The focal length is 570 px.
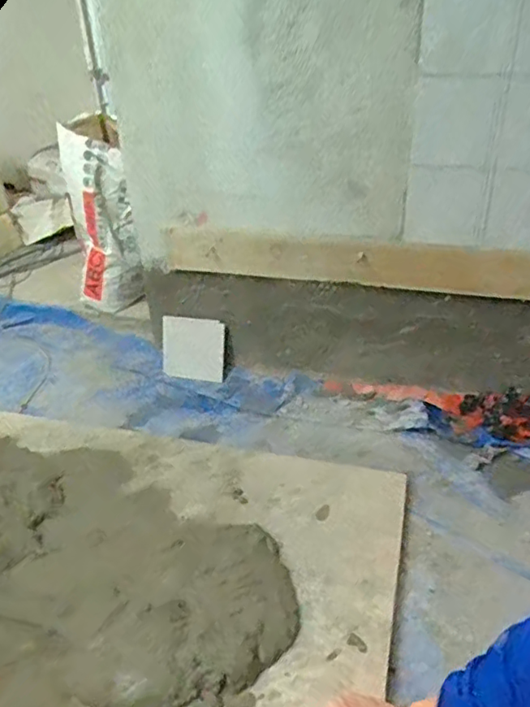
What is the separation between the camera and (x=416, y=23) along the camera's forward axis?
0.95 m

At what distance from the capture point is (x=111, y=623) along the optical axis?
835 millimetres

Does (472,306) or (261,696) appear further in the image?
(472,306)

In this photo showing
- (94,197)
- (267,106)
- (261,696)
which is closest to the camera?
(261,696)

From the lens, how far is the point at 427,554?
3.231 feet

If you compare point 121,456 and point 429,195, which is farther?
point 121,456

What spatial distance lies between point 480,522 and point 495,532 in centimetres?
3.0

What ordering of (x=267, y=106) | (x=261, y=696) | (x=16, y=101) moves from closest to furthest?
(x=261, y=696) < (x=267, y=106) < (x=16, y=101)

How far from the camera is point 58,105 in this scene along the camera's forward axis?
207.8 cm

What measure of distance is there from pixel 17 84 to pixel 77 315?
99.3 cm

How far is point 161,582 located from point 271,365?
66.9 centimetres

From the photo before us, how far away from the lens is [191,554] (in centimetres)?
91.9

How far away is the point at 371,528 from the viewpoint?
1017 mm

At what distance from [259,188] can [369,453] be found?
635 mm

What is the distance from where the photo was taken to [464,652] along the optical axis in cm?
80.9

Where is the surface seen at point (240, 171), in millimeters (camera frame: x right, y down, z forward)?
(-54, -406, 1275)

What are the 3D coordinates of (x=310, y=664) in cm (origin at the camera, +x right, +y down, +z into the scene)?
(6.5, 44.2, 80.7)

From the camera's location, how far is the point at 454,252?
1119mm

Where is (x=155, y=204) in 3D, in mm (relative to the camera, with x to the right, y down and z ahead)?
(-251, -341, 1306)

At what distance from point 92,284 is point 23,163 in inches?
38.65

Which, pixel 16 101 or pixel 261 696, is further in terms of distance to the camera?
pixel 16 101

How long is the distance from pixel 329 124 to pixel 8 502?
930mm

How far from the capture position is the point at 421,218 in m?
1.15
